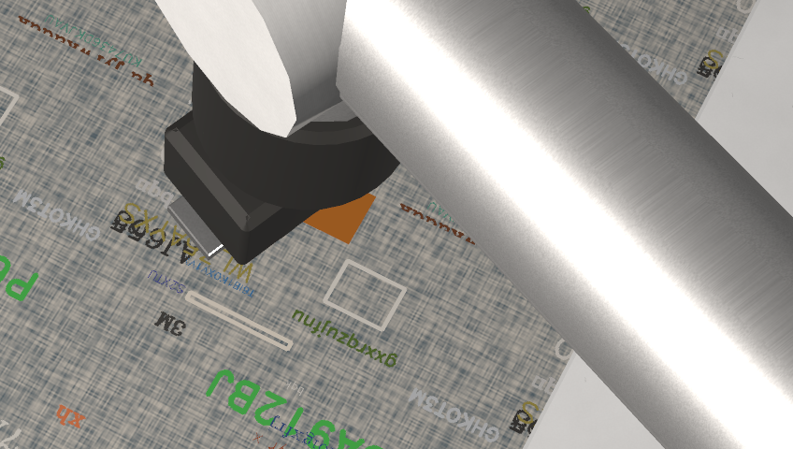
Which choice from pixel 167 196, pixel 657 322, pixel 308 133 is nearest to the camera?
pixel 657 322

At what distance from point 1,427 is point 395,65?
1.219m

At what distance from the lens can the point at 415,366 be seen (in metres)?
1.815

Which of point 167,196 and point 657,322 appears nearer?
point 657,322

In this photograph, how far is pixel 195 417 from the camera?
5.867 ft

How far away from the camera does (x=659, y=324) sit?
56.9 cm

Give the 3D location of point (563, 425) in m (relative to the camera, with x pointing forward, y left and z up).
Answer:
(1.143, -0.078, -0.094)

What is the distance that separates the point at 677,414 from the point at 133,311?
50.25 inches

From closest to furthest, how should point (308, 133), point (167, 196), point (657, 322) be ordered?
1. point (657, 322)
2. point (308, 133)
3. point (167, 196)

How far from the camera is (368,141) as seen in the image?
71.7 cm

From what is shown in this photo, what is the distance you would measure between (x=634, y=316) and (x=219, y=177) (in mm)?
230

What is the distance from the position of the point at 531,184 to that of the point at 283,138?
13.9 centimetres

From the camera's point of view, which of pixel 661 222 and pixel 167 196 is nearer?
pixel 661 222

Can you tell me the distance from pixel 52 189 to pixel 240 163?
1133mm

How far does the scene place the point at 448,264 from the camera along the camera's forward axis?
6.069 ft

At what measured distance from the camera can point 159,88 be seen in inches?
74.70

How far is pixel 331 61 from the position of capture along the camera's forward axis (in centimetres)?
61.9

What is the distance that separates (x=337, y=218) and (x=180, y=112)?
5.90 inches

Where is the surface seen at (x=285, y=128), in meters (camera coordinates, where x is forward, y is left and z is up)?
(0.639, 0.029, 0.025)

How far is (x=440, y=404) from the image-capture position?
5.916 ft

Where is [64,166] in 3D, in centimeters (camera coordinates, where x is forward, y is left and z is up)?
(186.5, 25.4, 4.4)

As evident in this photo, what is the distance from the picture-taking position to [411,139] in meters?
0.610
